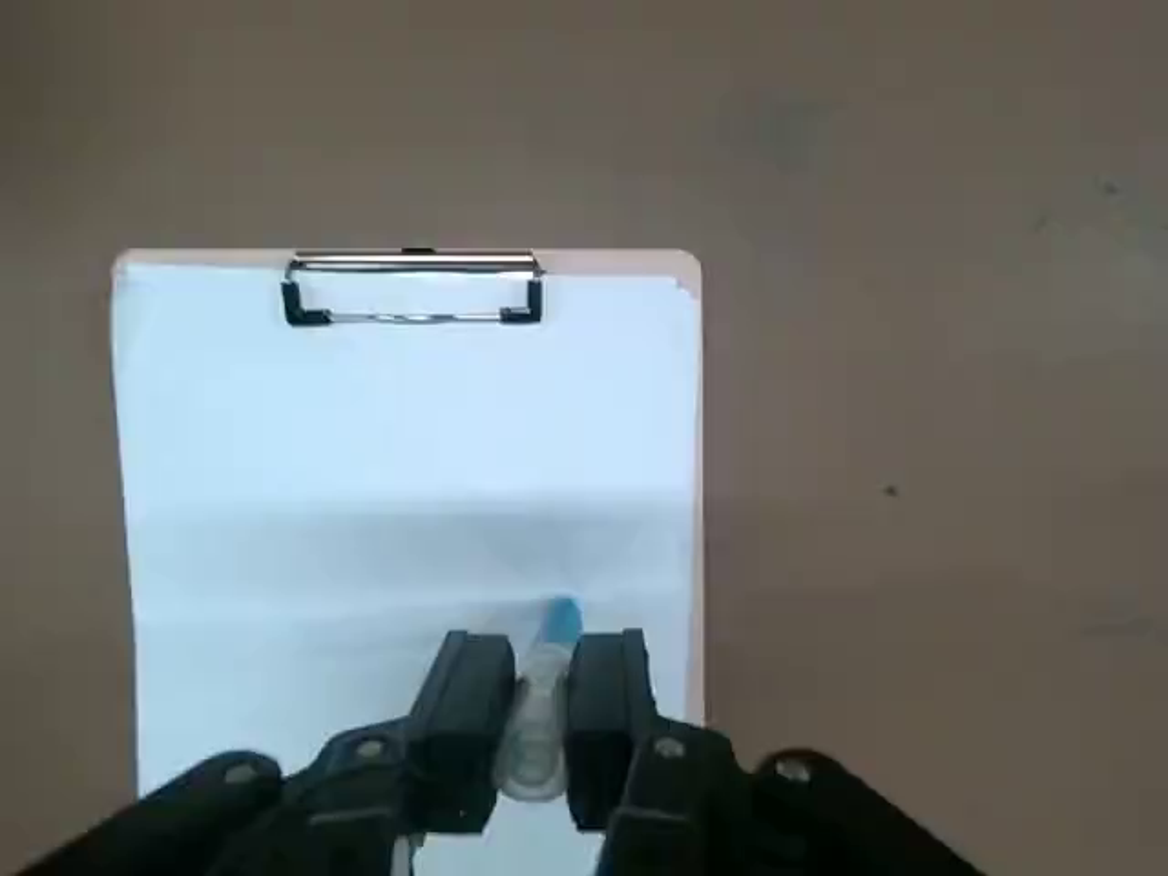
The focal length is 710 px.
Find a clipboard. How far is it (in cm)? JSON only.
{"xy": [468, 427], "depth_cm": 27.4}
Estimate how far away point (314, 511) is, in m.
0.270
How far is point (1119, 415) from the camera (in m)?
0.311
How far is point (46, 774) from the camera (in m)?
0.267
